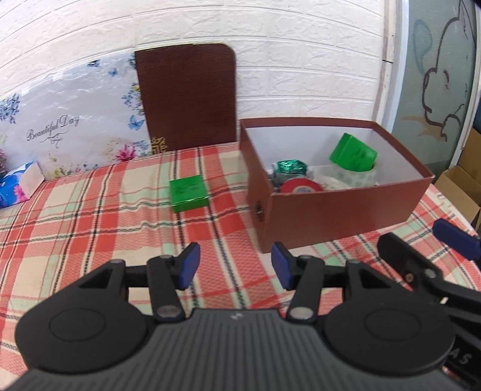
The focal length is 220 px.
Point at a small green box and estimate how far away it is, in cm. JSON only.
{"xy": [188, 194], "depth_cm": 34.7}
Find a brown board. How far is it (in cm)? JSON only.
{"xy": [186, 96], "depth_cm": 44.2}
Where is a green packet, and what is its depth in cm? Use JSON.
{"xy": [353, 155], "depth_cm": 33.9}
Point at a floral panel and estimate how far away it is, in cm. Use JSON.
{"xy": [69, 129], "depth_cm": 39.6}
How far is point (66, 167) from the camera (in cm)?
44.5
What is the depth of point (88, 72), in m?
0.344
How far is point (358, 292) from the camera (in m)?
0.065
